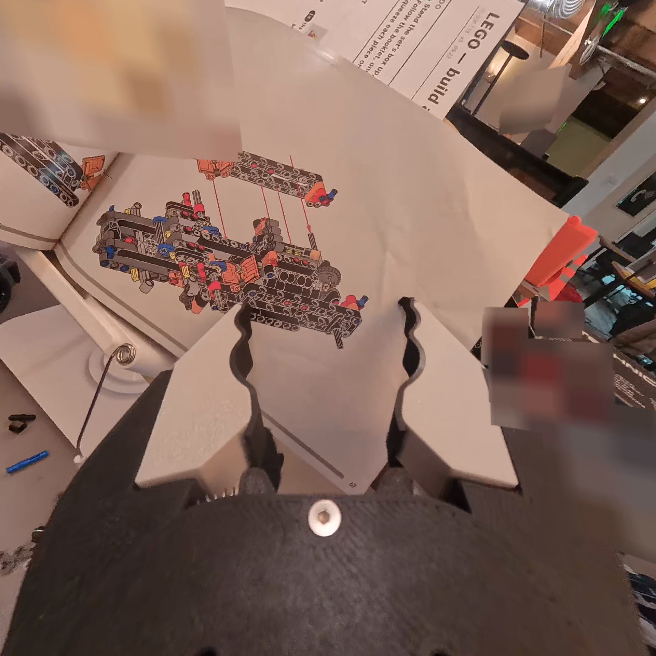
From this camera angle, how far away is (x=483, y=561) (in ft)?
0.146

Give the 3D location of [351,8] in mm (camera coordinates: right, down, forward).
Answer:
(15, -210, 181)

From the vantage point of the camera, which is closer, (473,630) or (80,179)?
(473,630)

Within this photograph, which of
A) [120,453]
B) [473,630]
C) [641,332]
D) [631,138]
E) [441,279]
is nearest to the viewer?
[473,630]

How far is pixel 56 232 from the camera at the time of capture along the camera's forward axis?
0.520ft

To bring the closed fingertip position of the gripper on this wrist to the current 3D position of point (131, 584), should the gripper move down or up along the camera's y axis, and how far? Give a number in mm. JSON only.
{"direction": "down", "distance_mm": 54}

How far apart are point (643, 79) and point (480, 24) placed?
8.227 meters

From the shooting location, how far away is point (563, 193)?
703 mm

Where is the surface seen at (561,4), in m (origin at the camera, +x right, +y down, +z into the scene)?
(2.993, -4.147, 3.533)

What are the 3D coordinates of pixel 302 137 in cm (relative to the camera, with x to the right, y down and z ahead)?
(-1.4, -10.5, 15.2)

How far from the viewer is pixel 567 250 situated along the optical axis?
1174mm

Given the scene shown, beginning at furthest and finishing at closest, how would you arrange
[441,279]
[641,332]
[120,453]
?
[641,332], [441,279], [120,453]

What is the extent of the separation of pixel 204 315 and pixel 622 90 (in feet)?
27.599

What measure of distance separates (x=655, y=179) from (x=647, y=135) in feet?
2.538

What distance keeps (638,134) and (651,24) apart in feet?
4.937

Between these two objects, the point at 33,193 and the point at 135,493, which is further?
the point at 33,193

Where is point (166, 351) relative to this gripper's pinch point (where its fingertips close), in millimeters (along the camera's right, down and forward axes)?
(-92, 28, 3)

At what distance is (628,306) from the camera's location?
117.28 inches

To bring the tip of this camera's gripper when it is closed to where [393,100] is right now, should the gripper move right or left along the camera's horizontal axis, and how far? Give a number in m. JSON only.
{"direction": "right", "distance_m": 0.036}

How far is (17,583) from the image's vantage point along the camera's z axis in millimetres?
190

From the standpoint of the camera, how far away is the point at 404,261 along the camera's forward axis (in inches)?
5.74

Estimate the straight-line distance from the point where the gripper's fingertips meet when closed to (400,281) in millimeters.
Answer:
40

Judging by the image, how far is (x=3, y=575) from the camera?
0.189 m

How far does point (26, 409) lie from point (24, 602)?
0.310 meters

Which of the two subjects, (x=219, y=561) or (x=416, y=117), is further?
(x=416, y=117)

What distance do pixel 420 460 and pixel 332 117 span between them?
174 mm

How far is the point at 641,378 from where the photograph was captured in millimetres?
182
